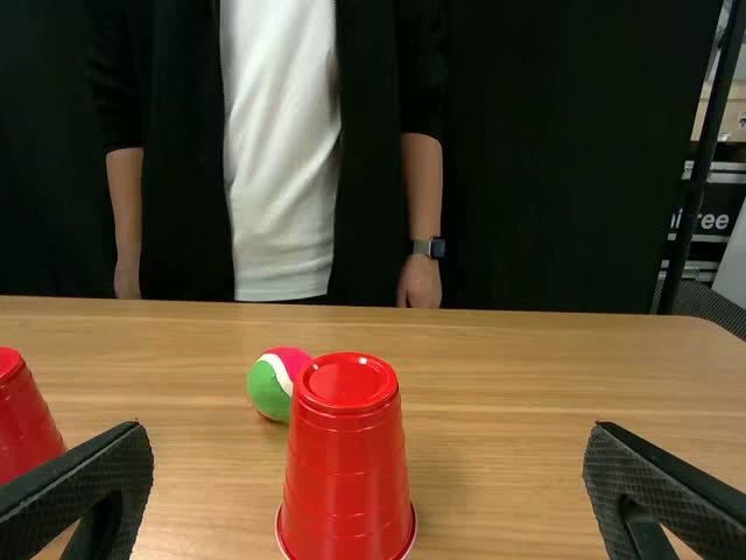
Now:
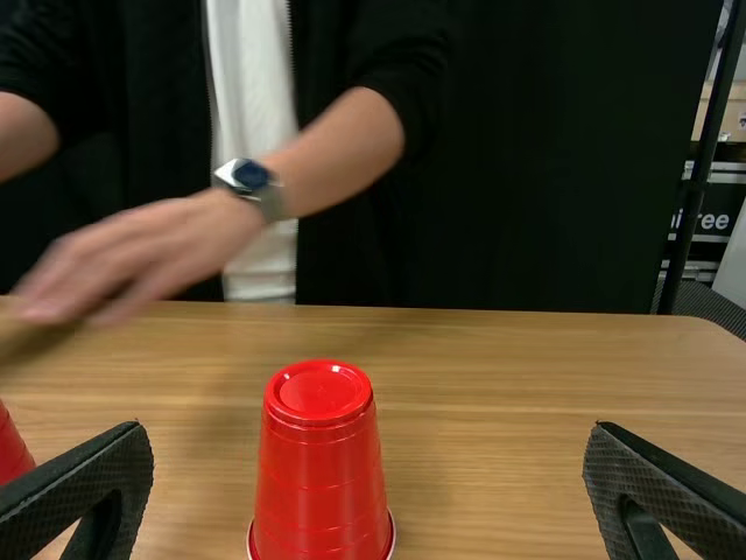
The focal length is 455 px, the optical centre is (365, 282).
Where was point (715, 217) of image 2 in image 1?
[715, 217]
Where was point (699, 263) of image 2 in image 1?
[699, 263]
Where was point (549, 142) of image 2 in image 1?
[549, 143]
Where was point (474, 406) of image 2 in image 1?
[475, 406]
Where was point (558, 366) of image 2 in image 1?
[559, 366]
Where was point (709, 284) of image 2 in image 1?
[709, 283]
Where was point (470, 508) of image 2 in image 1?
[471, 507]
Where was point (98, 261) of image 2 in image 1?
moved
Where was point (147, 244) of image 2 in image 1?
moved
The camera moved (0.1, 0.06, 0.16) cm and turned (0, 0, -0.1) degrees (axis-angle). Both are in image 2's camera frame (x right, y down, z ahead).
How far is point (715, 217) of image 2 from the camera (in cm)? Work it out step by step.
Same point in image 1: (715, 217)
Lens distortion: small
With the camera's turn undone = (715, 217) rotated by (0, 0, 0.1) degrees = (715, 218)
Disparity in y = 218 - 217 = 1 px, too small to triangulate
Depth by eye: about 201.1 cm
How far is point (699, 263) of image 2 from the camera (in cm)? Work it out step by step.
Same point in image 1: (699, 263)
Lens distortion: small
With the camera's turn undone = (699, 263) rotated by (0, 0, 0.1) degrees = (699, 264)
Disparity in y = 264 - 263 = 1 px, too small to triangulate
Depth by eye: about 208.6 cm
